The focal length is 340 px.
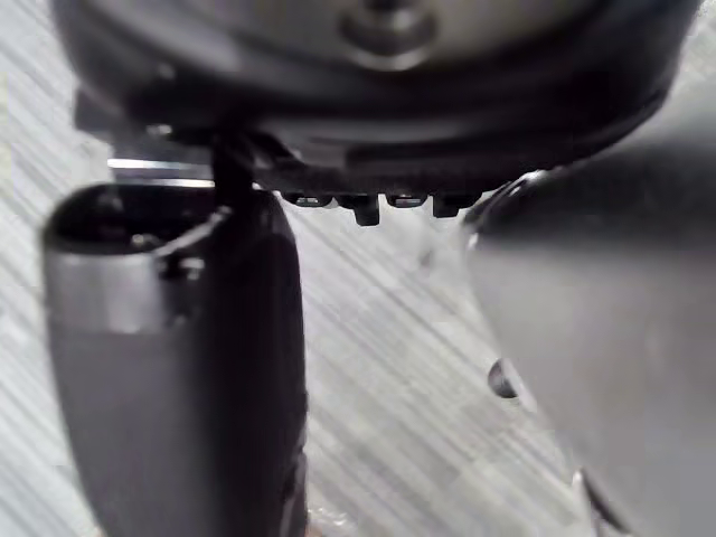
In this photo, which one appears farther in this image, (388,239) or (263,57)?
(388,239)

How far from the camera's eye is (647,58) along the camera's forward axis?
0.203 ft

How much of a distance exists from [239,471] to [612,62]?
86 mm

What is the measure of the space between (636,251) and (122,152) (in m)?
0.148

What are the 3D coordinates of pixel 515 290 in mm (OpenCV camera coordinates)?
(62, 5, 141)

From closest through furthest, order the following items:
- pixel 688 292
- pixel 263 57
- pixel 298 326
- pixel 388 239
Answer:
pixel 263 57, pixel 298 326, pixel 688 292, pixel 388 239

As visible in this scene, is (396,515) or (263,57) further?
(396,515)

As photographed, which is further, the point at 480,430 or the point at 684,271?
the point at 480,430

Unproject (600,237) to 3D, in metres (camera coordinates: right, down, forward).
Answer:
(0.088, -0.015, 0.127)

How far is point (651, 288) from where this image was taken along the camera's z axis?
0.370 ft

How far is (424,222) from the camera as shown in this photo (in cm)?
63.0

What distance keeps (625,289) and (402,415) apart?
650 mm

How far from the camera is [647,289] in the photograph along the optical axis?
0.371 feet

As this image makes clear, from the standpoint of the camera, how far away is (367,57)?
0.041 m

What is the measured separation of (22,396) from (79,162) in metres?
0.623

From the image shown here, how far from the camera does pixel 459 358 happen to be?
66.4 cm

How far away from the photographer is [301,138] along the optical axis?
0.048 metres

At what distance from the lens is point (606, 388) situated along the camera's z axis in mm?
107

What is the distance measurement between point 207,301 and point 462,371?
26.92 inches

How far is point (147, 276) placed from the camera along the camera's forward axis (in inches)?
1.52

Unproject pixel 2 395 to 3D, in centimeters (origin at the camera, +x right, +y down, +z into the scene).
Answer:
(-94.2, 30.4, 85.9)

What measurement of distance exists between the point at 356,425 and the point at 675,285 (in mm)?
695

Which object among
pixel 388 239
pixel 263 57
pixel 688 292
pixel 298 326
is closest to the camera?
pixel 263 57
